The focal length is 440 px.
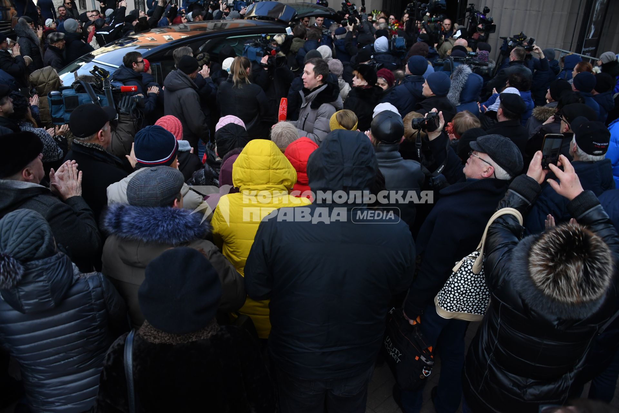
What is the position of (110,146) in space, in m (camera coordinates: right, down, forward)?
(-1.71, -0.52, 3.79)

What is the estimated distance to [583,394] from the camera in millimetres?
3215

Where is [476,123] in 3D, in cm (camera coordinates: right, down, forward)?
(149, -74, 391)

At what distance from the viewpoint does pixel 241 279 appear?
7.44 ft

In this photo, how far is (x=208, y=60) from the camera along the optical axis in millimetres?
6699

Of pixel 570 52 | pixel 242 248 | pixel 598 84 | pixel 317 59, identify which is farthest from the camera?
pixel 570 52

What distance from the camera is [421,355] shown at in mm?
2662

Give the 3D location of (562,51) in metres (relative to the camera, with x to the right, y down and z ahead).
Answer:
(5.75, -3.52, 10.02)

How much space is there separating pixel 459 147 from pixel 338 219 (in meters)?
1.83

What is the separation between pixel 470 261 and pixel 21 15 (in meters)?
14.7

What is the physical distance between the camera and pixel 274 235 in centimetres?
198

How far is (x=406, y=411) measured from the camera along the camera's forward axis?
294 centimetres

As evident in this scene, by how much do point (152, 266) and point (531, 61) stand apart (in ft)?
24.0

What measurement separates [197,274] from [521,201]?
1.57m

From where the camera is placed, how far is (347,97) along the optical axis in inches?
228

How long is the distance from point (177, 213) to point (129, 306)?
21.6 inches

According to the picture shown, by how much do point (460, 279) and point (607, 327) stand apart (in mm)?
914

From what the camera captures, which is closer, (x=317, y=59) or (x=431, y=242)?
(x=431, y=242)

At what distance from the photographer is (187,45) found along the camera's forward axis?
7.48m

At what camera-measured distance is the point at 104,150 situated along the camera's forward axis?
3191 millimetres

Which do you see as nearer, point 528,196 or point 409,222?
point 528,196

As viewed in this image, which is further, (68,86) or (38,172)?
(68,86)

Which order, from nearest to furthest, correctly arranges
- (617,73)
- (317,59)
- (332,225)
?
(332,225), (317,59), (617,73)
